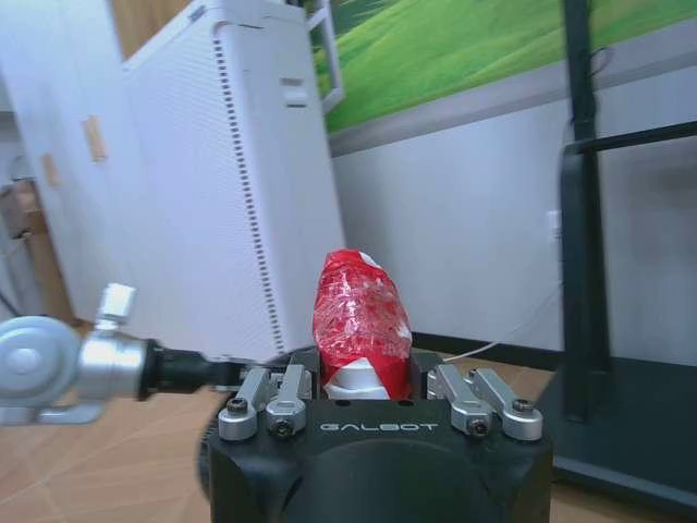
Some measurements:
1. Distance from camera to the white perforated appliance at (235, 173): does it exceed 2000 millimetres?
No.
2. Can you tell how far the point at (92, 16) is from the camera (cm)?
141.4 centimetres.
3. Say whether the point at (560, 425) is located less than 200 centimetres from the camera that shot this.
Yes.
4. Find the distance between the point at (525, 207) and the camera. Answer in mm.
1097 millimetres.
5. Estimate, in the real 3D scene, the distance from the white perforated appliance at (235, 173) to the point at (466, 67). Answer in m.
0.659 metres.
